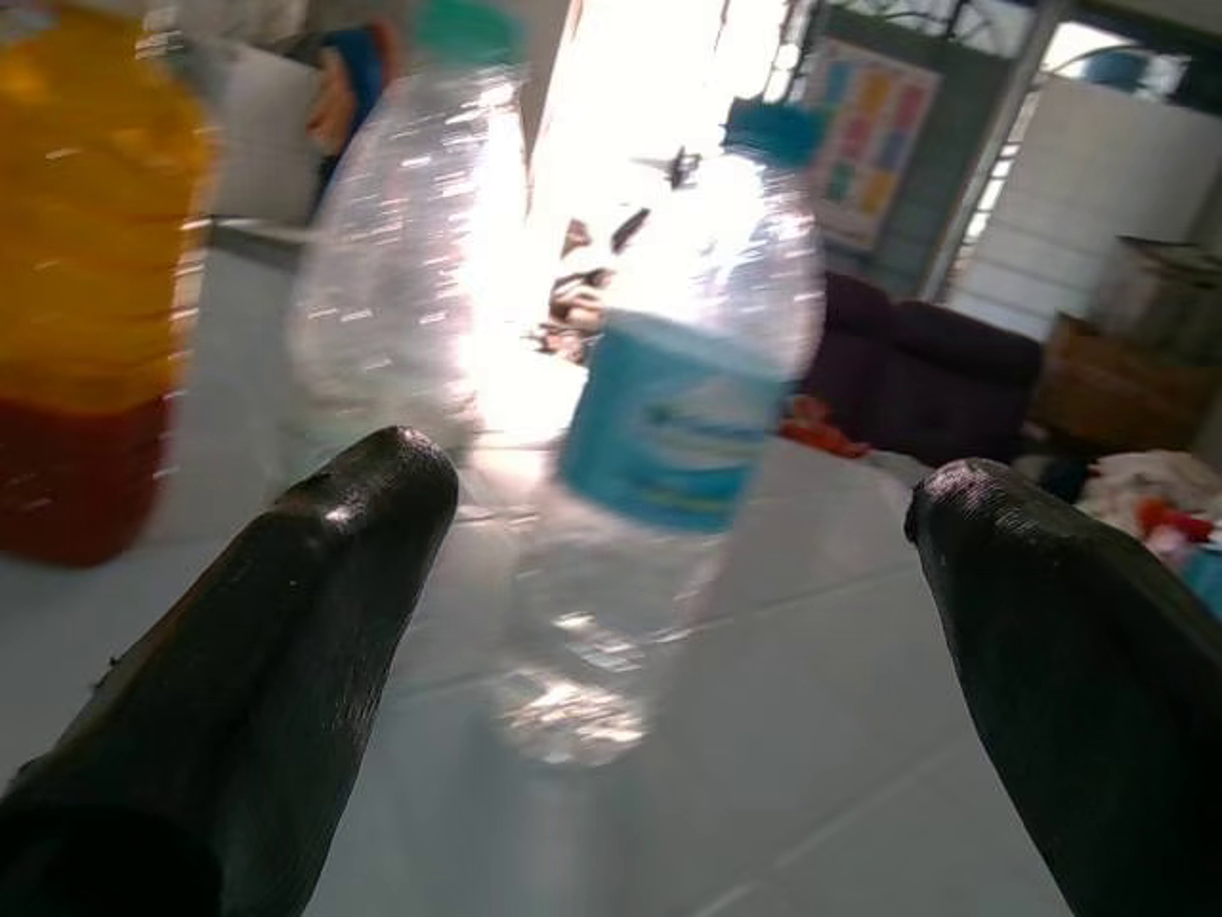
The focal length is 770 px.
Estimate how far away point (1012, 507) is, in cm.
8.4
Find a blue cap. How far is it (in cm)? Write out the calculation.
Pixel: (783, 132)
Edge pixels: (728, 116), (818, 146)
Span in the image = sqrt((818 - 728)^2 + (146 - 116)^2) = 95 px
Actual span: about 2.6 cm
Depth = focal length * actual span / span in the image = 770 * 2.6 / 95 = 21.1 cm
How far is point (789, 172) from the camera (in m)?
0.207
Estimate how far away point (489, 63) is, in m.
0.201
